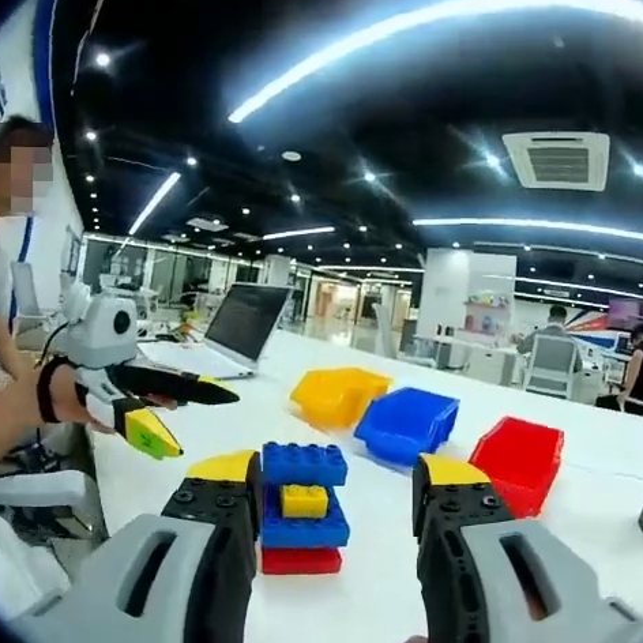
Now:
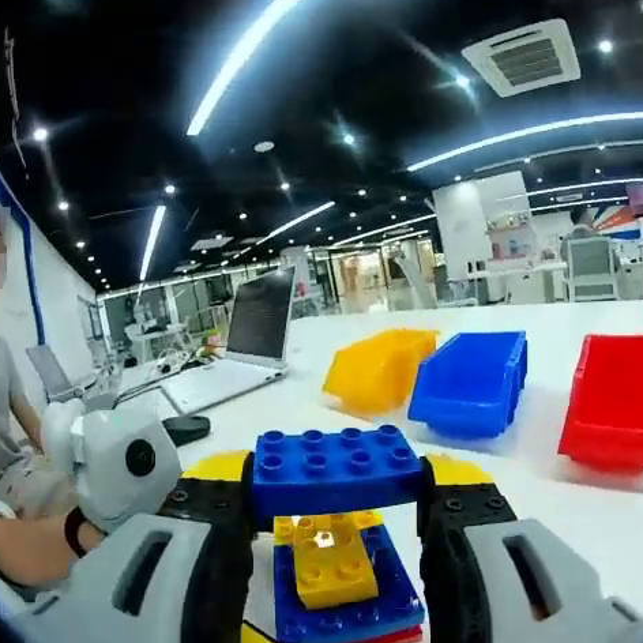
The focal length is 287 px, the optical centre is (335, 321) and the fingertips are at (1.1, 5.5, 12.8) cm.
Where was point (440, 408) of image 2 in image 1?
[379, 434]
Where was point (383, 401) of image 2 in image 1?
[335, 420]
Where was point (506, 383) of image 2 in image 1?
[431, 431]
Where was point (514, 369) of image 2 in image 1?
[439, 423]
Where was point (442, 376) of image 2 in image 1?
[385, 413]
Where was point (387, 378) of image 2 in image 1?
[343, 405]
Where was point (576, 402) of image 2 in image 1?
[477, 456]
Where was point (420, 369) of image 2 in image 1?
[370, 404]
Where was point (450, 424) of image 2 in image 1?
[383, 447]
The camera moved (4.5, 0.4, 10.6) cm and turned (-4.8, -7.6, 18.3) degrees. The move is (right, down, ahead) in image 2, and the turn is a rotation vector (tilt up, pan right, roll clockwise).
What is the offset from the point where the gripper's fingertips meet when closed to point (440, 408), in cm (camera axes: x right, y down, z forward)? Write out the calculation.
In image 1: (379, 434)
Lens distortion: too large to triangulate
Depth ≈ 28.5 cm
Right of the camera ≈ 11.3 cm
Down from the camera ≈ 9.4 cm
From the fingertips = (right, down, depth) - fingertips = (11.3, 9.4, 28.5) - (1.1, 5.5, 12.8) = (10.2, 3.9, 15.7) cm
If I closed now, would that point be between the fingertips? no
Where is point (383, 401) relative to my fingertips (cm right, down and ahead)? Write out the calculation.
In image 1: (335, 420)
Lens distortion: too large to triangulate
Depth ≈ 38.2 cm
Right of the camera ≈ 6.6 cm
Down from the camera ≈ 11.0 cm
From the fingertips = (right, down, depth) - fingertips = (6.6, 11.0, 38.2) - (1.1, 5.5, 12.8) = (5.5, 5.5, 25.4) cm
If I closed now, would that point be between the fingertips? no
